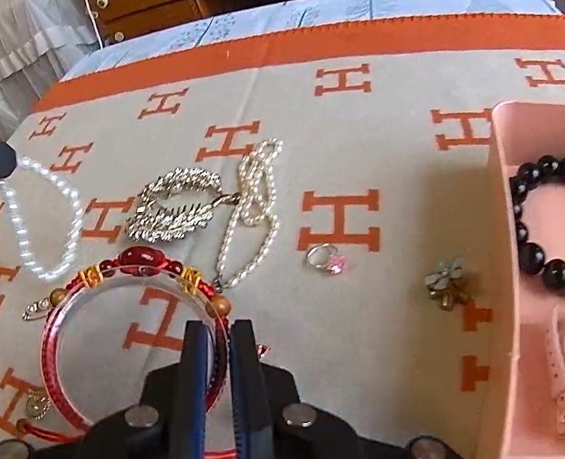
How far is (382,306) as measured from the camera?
7.74 inches

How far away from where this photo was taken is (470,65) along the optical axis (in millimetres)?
303

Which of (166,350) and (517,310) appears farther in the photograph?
(166,350)

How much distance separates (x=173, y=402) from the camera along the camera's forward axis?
81mm

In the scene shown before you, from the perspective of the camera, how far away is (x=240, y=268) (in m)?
0.233

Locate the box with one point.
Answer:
[501,244]

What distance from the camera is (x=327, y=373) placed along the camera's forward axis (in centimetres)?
18.2

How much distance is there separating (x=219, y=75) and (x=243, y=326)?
1.082 feet

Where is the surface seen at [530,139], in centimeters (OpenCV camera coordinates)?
(14.3, -4.9, 20.7)

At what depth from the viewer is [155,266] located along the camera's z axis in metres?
0.135

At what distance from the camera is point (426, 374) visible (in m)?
0.169

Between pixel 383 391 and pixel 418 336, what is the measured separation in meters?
0.030

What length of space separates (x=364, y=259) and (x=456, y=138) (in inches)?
4.32

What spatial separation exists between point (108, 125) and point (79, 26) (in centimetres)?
104.9

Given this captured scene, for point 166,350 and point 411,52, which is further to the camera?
point 411,52

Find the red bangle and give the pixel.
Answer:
(132, 334)

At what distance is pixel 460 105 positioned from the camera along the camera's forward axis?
27.5cm

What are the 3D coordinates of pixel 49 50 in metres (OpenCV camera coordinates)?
(-0.716, -0.574, 1.096)

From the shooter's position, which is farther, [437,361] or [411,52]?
[411,52]
